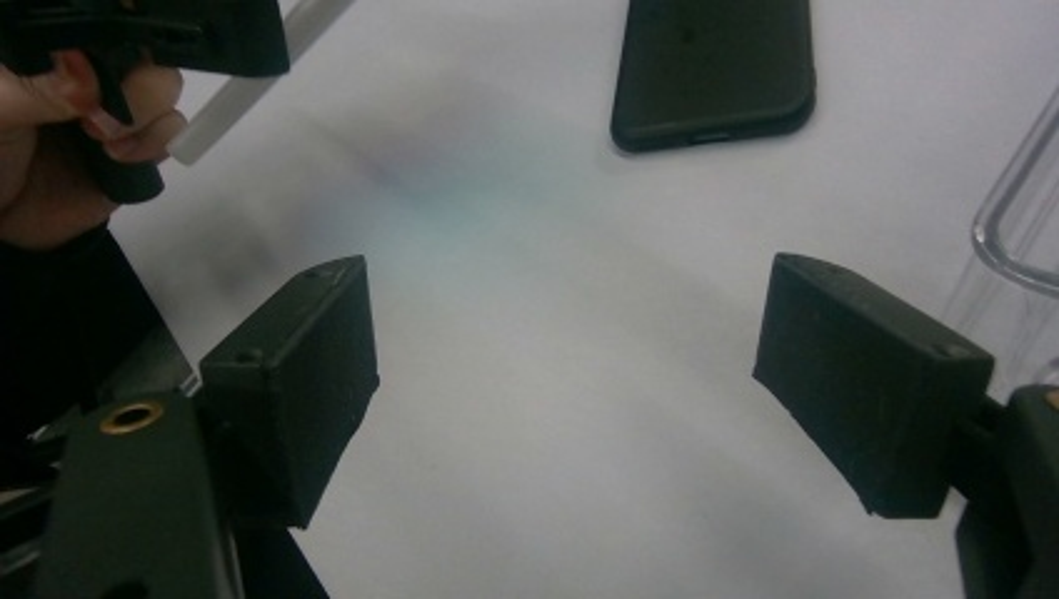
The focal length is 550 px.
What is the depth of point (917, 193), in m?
0.173
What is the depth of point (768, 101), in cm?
20.1
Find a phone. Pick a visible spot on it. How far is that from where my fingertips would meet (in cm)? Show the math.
Where the fingertips would meet: pixel (571, 330), depth ≈ 11.2 cm
Phone: pixel (715, 71), depth ≈ 21.7 cm
Ahead = object depth − fingertip depth = 21.7 − 11.2 = 10.5 cm
Right of the fingertips ≈ 6.6 cm
Down from the fingertips ≈ -9.8 cm
Total distance = √(ahead² + right² + down²) = √(10.5² + 6.6² + (-9.8)²) = 15.8 cm
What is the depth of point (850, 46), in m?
0.209
